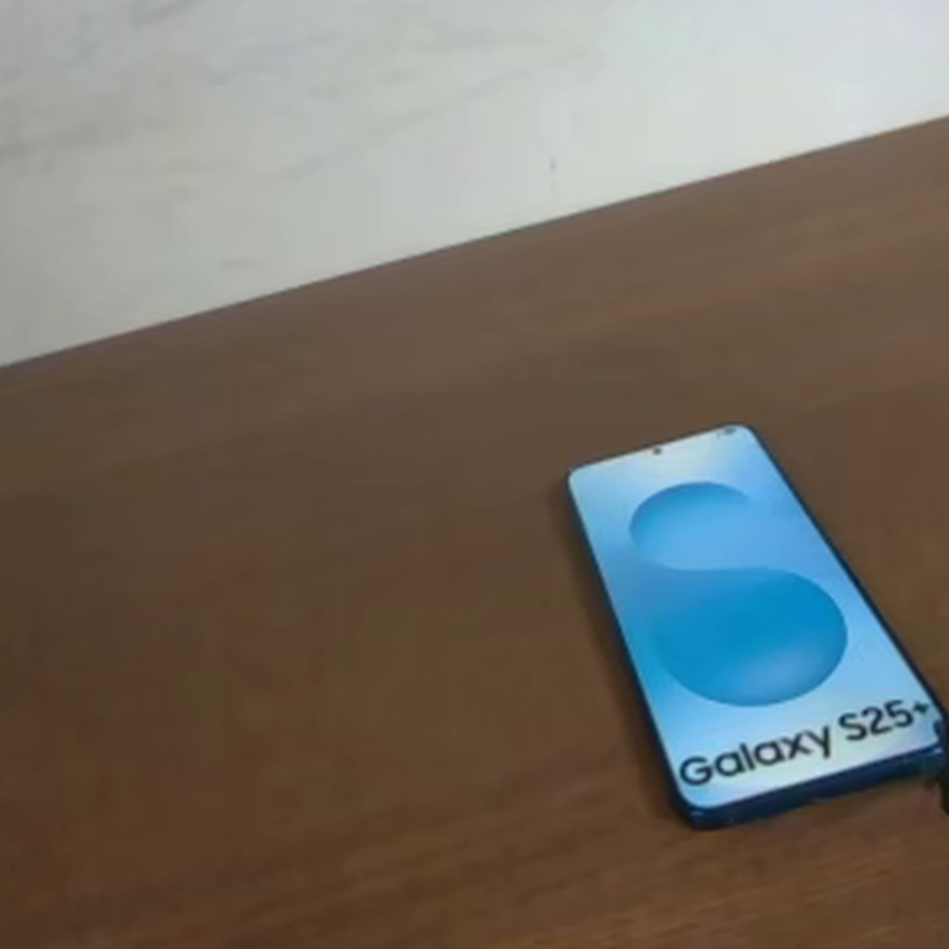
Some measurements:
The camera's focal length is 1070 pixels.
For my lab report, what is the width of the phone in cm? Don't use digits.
seven centimetres
